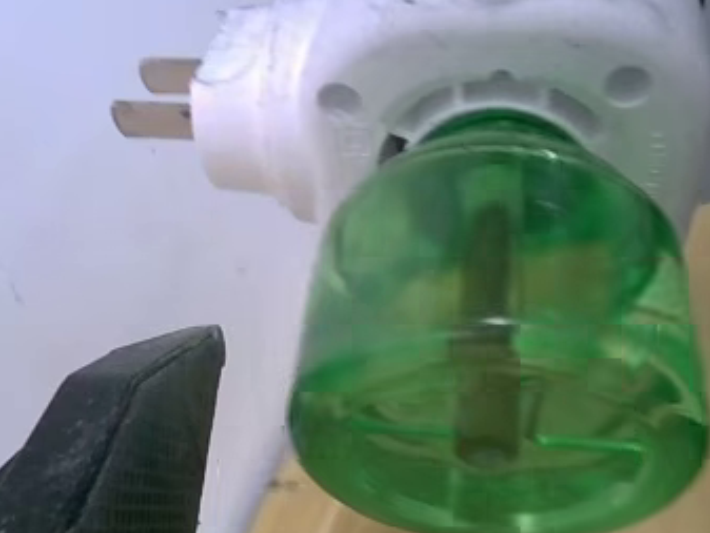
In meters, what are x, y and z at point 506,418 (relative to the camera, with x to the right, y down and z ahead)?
(0.016, 0.016, 0.087)

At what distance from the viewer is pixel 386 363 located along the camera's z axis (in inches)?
3.28

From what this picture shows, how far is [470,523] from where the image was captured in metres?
0.097

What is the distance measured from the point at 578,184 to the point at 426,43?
25mm

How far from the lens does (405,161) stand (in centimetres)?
9.7

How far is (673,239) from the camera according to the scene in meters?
0.096

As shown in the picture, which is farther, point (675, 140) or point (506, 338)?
point (675, 140)

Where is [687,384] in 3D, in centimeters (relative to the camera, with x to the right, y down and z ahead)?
(3.4, 1.2, 8.4)

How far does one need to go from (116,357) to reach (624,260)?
0.054 metres

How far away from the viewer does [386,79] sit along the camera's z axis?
10.3cm

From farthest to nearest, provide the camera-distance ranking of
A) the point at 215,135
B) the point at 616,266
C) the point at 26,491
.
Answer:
the point at 215,135, the point at 616,266, the point at 26,491

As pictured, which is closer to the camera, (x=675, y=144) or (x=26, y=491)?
(x=26, y=491)

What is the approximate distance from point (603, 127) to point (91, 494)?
0.072 metres

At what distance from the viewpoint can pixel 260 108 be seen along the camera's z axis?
11.5 cm

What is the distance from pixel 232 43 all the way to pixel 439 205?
0.150 ft

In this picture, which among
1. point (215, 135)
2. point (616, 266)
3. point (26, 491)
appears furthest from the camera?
point (215, 135)

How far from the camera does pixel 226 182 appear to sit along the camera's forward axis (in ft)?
0.407

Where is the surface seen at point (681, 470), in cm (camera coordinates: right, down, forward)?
(3.6, 2.3, 9.0)

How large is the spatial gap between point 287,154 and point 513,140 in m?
0.035

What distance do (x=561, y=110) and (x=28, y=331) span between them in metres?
0.325

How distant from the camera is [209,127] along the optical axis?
118mm

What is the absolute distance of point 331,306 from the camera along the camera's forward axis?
0.090 meters
